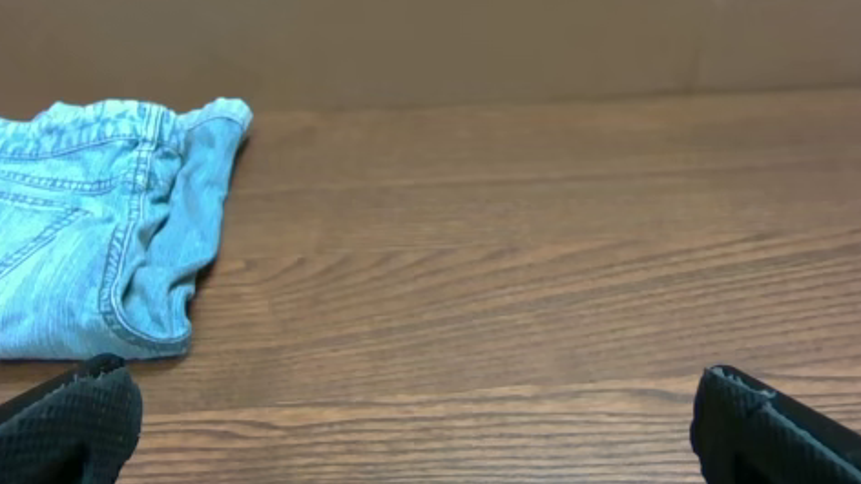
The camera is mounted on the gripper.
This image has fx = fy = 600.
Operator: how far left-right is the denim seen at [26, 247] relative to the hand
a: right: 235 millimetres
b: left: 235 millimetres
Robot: b
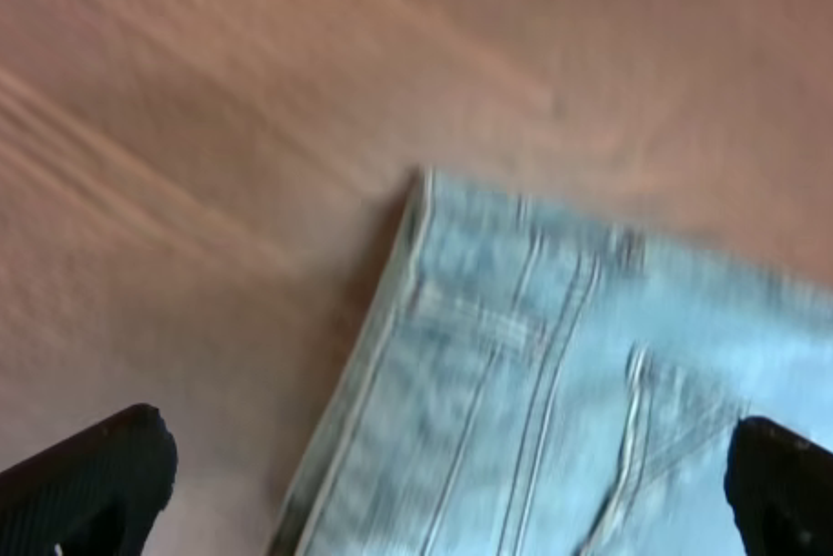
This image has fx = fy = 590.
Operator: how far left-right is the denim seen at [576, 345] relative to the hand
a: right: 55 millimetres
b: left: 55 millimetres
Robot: a
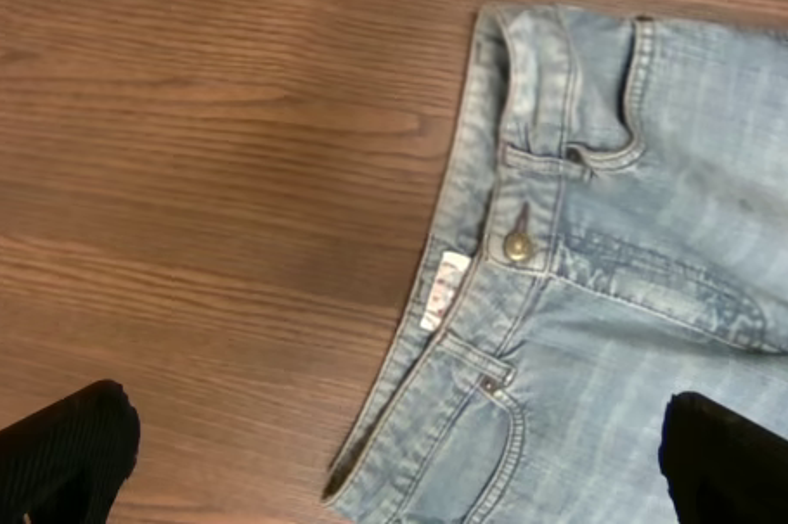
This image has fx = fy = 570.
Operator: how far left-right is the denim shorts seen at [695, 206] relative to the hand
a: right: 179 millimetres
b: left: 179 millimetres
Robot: a
